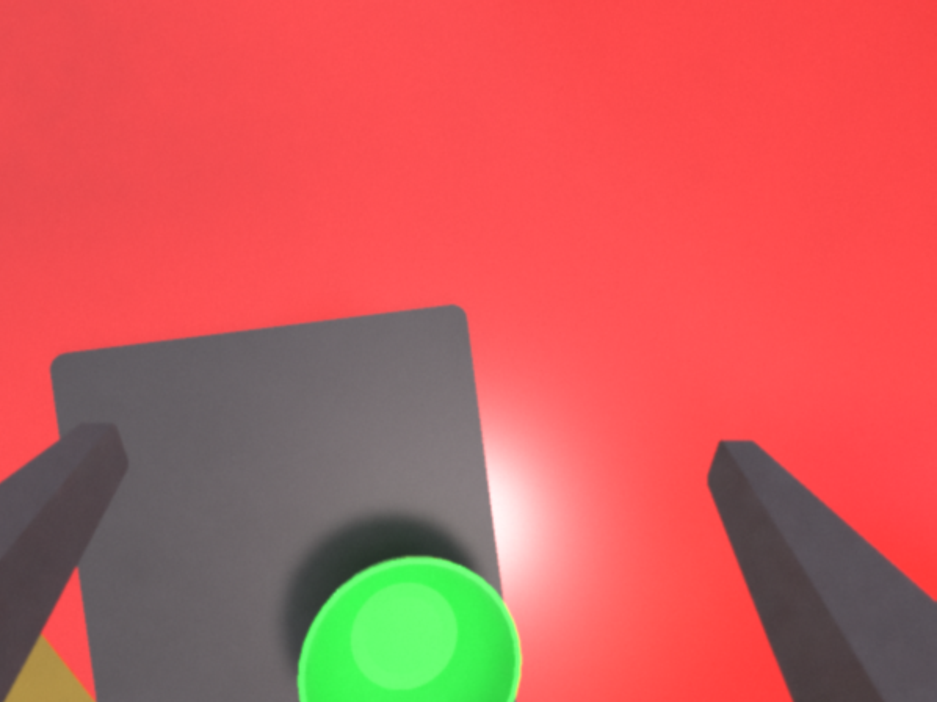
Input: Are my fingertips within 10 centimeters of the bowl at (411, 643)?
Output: No
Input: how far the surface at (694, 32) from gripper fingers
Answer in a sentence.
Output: It's 40.7 centimeters.
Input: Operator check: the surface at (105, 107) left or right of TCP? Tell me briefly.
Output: Left!
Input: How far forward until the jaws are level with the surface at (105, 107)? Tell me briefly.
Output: 28.0 centimeters ahead.
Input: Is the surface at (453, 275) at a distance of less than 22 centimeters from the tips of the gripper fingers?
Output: No
